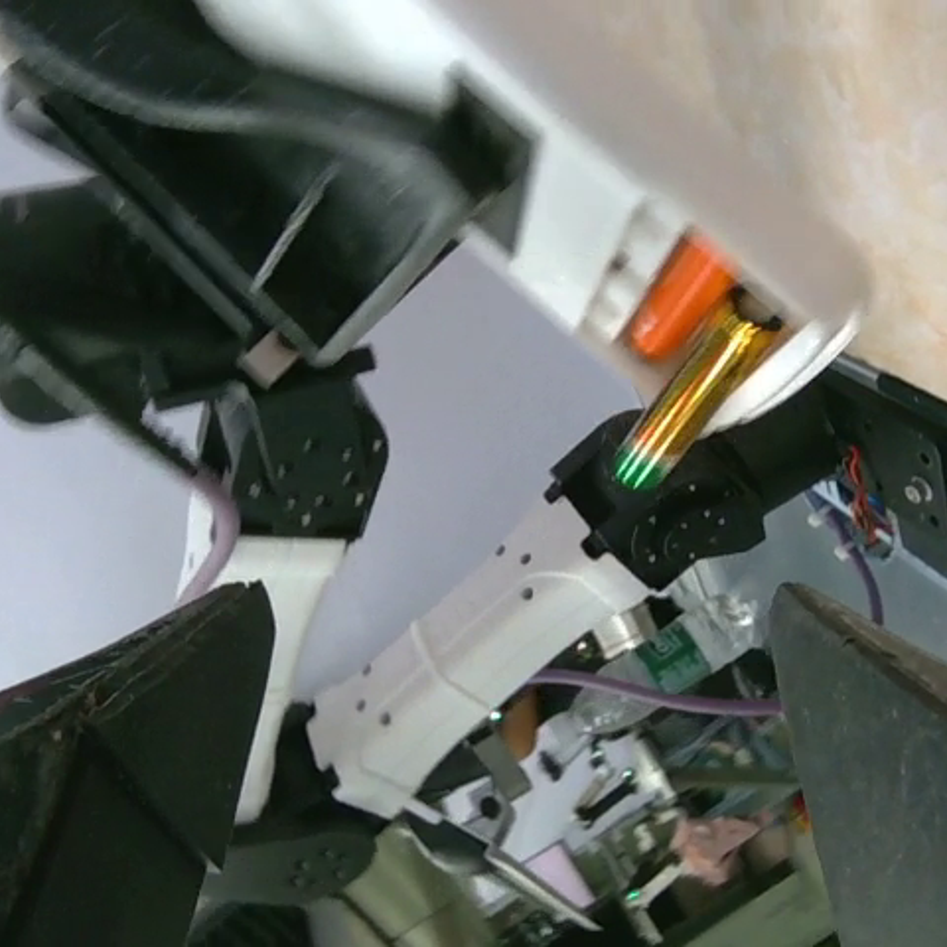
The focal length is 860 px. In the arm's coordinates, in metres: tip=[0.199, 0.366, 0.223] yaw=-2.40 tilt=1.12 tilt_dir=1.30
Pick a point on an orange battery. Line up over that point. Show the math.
Orange battery: at (695, 281)
Spot straight below the gripper: right of the image
Gap right in the image ≈ -0.026 m
Gap up in the image ≈ 0.031 m
Image right, in the arm's axes = (cos(yaw), sin(yaw)) = (cos(-2.40), sin(-2.40)) = (-0.737, -0.675)
Image up, in the arm's axes = (-sin(yaw), cos(yaw)) = (0.675, -0.737)
Move = gap right × image right + gap up × image up = -0.026 × (-0.737, -0.675) + 0.031 × (0.675, -0.737) = (0.040, -0.005) m
Target = tip + move = (0.199, 0.366) + (0.040, -0.005) = (0.239, 0.361) m
Distance to move = √(0.040² + (-0.005)²) = 0.040 m
Lined up before moving (within 0.02 m)? 0.040 ≥ 0.02, so no
